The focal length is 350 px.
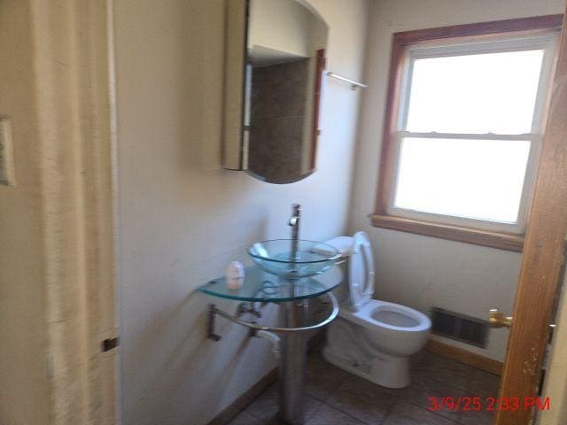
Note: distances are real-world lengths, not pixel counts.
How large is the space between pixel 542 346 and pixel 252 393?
5.26 ft

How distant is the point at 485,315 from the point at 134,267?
212 centimetres

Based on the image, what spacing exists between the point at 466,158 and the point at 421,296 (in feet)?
3.18

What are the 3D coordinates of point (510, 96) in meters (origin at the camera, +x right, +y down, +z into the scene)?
(1.38, -0.71, 2.10)

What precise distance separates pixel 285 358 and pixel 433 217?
140 cm

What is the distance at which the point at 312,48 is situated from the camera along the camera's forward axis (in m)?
1.78

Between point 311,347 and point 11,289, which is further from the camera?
point 311,347

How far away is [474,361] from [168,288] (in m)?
2.06

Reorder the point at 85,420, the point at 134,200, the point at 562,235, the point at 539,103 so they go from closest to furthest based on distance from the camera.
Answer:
the point at 562,235, the point at 85,420, the point at 134,200, the point at 539,103

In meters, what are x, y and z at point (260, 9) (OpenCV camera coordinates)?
(-0.09, -0.82, 1.40)

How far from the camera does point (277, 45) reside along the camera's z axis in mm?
1571

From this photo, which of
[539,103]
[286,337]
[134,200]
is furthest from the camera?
[539,103]

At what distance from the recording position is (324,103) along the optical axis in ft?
6.77

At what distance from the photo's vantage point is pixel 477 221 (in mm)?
2244

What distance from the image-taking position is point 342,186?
7.97 ft

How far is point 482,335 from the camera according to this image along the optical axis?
7.35 ft

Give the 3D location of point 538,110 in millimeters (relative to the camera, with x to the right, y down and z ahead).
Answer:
(1485, -597, 2023)

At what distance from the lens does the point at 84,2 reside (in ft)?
2.17

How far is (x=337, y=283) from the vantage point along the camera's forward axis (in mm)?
1588

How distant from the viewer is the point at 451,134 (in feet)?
7.47

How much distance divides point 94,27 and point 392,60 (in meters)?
2.08

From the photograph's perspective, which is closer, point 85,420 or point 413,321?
point 85,420

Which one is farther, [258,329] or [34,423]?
[258,329]
